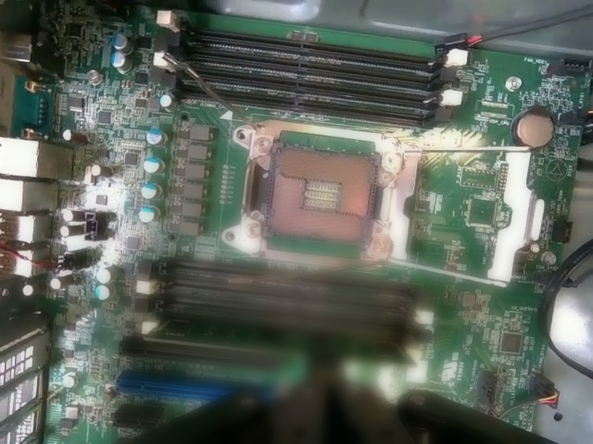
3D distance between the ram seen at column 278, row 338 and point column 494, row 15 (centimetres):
19.1
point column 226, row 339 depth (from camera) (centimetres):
18.3
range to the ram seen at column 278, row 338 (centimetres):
19.3
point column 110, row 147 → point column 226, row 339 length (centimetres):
12.2
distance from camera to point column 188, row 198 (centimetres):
20.2
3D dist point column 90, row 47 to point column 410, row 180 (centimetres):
18.7
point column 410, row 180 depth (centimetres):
19.2
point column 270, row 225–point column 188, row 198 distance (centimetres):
4.8
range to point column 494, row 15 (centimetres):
17.0
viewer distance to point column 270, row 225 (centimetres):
20.2
